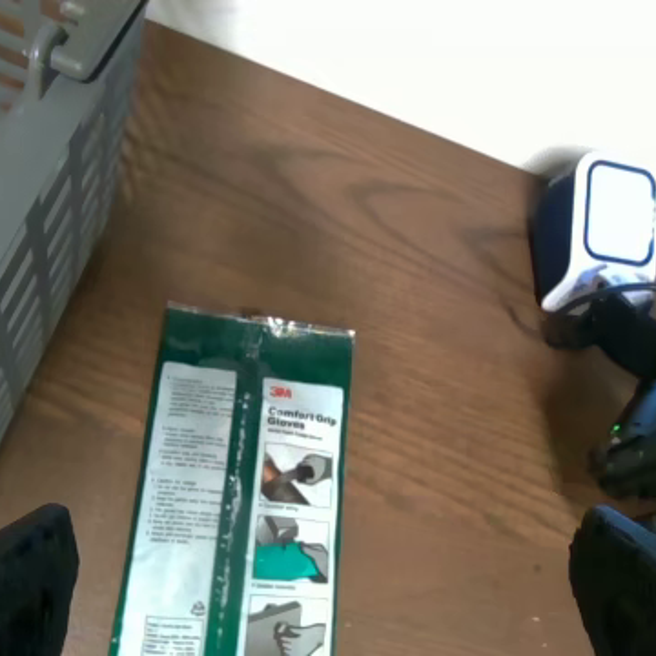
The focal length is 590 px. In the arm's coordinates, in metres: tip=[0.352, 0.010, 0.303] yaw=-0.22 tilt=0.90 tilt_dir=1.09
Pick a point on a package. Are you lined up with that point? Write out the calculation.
Package: pixel (228, 585)
Where the gripper would land if lowered vertically: (161, 570)
Gap right in the picture ≈ 0.043 m
Gap up in the picture ≈ -0.009 m
Picture right, in the arm's axes = (cos(yaw), sin(yaw)) = (cos(-0.22), sin(-0.22)) = (0.976, -0.218)
Picture up, in the arm's axes = (-sin(yaw), cos(yaw)) = (0.218, 0.976)
Move = gap right × picture right + gap up × picture up = 0.043 × (0.976, -0.218) + (-0.009) × (0.218, 0.976) = (0.040, -0.018) m
Target = tip + move = (0.352, 0.010) + (0.040, -0.018) = (0.392, -0.008) m
Distance to move = √(0.040² + (-0.018)²) = 0.044 m
Lined up (within 0.02 m)? 0.044 ≥ 0.02, so no
